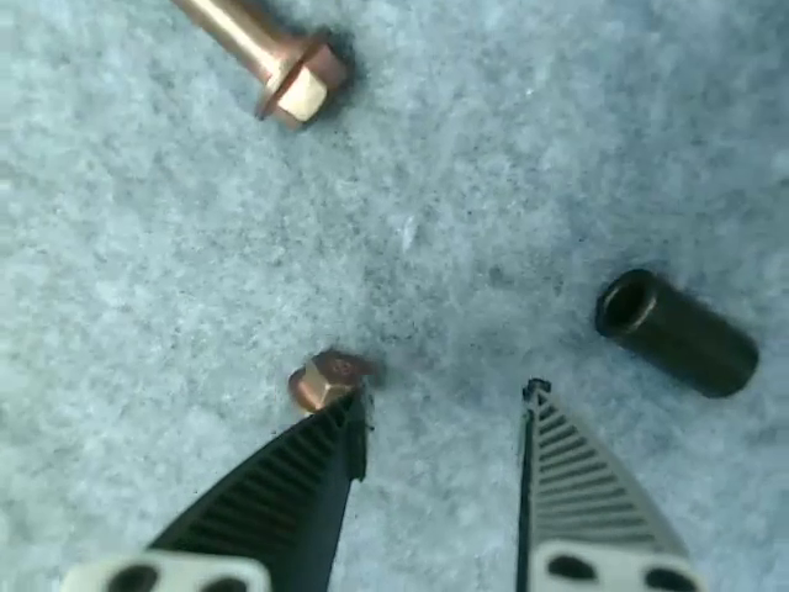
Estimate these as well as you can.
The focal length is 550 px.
<question>How much length does the loose sleeve seen at 674,331 have? Use a full sentence.</question>
<answer>A ruler laid along the loose sleeve seen at 674,331 would read about 0.040 m.</answer>
<question>Check whether the loose sleeve seen at 674,331 measures more than 0.03 m from side to side. (yes/no)</question>
<answer>No</answer>
<question>I want to know how far the loose sleeve seen at 674,331 is from the camera. Use a full sentence.</question>
<answer>The camera depth at the loose sleeve seen at 674,331 is 0.126 m.</answer>
